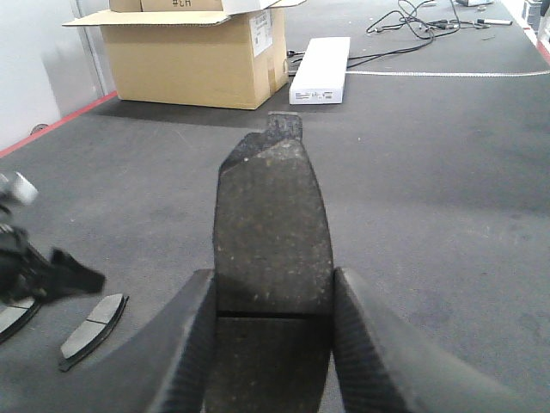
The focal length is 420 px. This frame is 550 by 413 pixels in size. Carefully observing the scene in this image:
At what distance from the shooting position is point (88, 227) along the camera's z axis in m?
0.723

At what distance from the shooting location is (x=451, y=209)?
680mm

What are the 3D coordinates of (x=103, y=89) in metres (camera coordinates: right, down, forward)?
(-0.550, -0.334, 1.386)

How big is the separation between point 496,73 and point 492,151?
51.3cm

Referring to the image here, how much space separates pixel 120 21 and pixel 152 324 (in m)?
1.117

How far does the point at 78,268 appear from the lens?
44.2 centimetres

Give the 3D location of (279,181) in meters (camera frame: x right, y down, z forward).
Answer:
(0.002, -0.003, 0.123)

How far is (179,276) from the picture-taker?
23.52 inches

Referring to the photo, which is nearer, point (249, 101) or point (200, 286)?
point (200, 286)

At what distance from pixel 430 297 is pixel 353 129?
53.3 cm

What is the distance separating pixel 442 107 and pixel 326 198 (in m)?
0.498

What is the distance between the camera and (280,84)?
1.269 meters

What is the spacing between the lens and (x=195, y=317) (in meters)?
0.092

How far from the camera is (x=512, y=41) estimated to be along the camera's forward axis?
149.4cm

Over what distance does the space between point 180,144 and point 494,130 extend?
2.272ft

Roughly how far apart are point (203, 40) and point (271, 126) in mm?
1026

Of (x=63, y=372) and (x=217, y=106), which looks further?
(x=217, y=106)

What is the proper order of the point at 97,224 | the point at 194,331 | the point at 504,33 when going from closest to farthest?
the point at 194,331 → the point at 97,224 → the point at 504,33

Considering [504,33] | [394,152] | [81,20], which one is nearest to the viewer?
[394,152]

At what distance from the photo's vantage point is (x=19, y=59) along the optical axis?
1.102 meters

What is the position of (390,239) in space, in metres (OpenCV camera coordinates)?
(0.173, 0.069, 0.630)

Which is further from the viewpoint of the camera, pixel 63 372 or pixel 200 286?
pixel 63 372

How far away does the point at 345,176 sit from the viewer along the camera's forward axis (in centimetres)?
79.8
